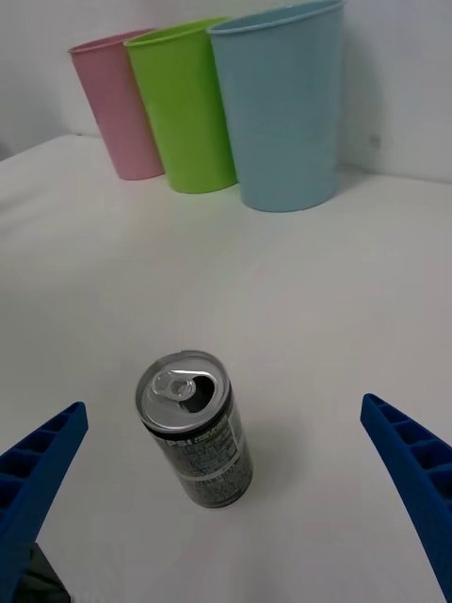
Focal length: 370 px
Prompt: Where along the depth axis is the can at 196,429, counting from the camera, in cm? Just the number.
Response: 18.1

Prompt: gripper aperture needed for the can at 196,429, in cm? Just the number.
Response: 4.8

